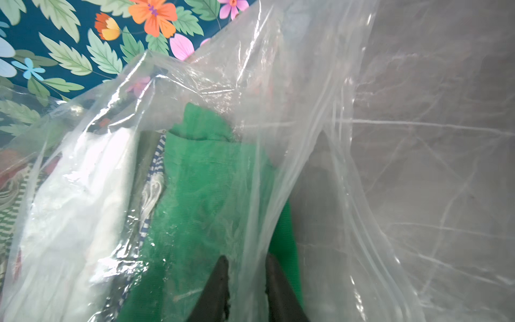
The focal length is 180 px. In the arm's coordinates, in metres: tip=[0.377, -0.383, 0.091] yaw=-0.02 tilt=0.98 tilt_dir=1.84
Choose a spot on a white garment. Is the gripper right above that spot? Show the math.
White garment: at (94, 227)
Going straight down, the gripper lands at: (281, 259)
Gap right in the image ~ -0.173 m
Gap up in the image ~ 0.027 m
Image right, in the arm's axes = (cos(yaw), sin(yaw)) = (cos(-0.02), sin(-0.02)) = (1.000, -0.020)
Image up, in the arm's axes = (-sin(yaw), cos(yaw)) = (0.020, 1.000)
Move = gap right * image right + gap up * image up = -0.173 * (1.000, -0.020) + 0.027 * (0.020, 1.000) = (-0.172, 0.030) m
New position = tip + move = (0.377, -0.383) + (-0.172, 0.030) = (0.205, -0.353) m
Distance to move = sqrt((-0.172)**2 + 0.030**2) = 0.175 m
Lined up (within 0.02 m)? 0.175 >= 0.02, so no
